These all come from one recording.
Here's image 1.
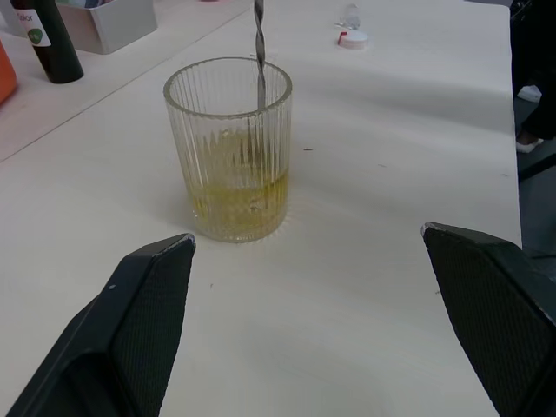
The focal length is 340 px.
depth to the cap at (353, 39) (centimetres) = 43.7
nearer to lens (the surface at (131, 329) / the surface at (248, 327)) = surface at (131, 329)
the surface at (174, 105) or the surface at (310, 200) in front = surface at (174, 105)
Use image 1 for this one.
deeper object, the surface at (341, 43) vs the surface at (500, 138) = surface at (341, 43)
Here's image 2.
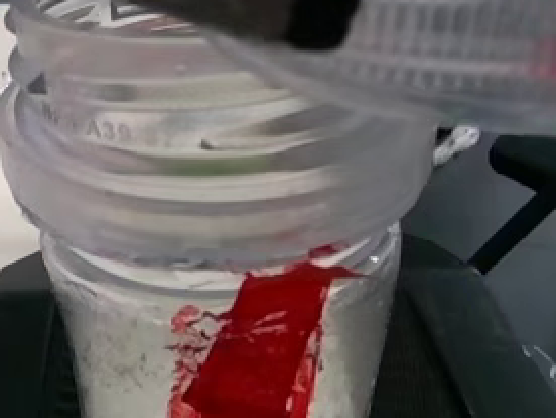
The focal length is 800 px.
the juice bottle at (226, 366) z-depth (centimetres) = 6.5
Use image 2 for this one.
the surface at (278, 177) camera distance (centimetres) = 6.0
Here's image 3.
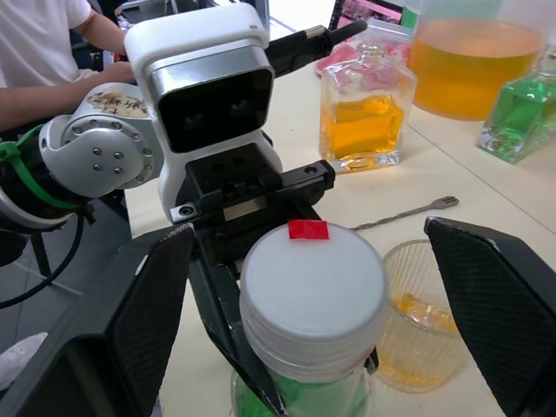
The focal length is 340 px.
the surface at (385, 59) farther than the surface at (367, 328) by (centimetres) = 28.8
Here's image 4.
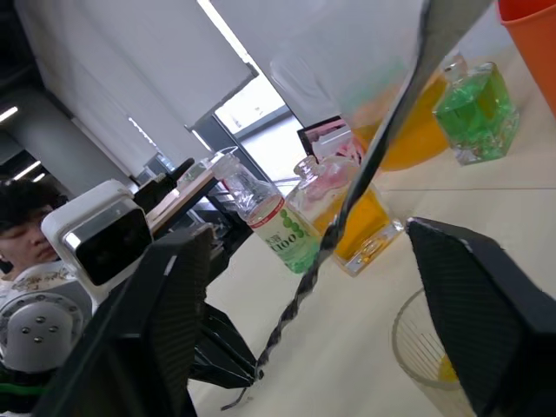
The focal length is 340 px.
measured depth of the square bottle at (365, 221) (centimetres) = 40.3
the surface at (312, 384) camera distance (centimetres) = 32.2
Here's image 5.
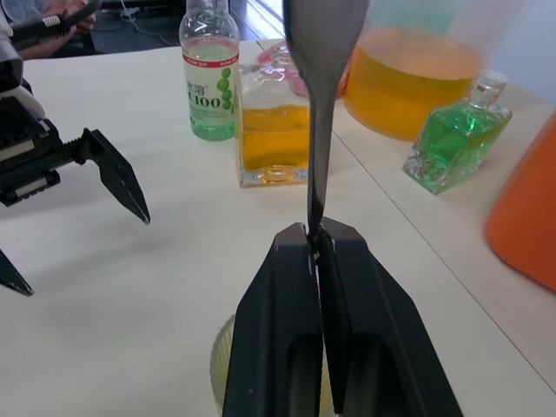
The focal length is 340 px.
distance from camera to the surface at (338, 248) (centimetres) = 7.4
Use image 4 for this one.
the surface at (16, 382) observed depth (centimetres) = 24.4
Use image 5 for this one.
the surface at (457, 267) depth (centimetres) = 33.3
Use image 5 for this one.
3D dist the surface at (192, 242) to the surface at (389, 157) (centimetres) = 27.4
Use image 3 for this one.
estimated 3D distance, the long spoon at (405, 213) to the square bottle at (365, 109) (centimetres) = 12.4
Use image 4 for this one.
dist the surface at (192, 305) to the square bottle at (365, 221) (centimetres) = 34.3
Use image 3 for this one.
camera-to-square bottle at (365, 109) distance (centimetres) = 37.8
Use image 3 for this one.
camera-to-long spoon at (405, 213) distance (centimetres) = 37.2
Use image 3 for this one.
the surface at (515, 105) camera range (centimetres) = 40.3
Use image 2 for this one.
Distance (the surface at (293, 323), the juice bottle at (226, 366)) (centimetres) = 0.6
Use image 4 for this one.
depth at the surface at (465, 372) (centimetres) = 7.7
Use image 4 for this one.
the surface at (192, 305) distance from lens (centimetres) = 8.3
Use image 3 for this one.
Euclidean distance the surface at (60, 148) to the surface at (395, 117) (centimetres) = 32.4
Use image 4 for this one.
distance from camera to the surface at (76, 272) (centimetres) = 18.6
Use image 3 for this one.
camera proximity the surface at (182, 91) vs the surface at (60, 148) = surface at (182, 91)
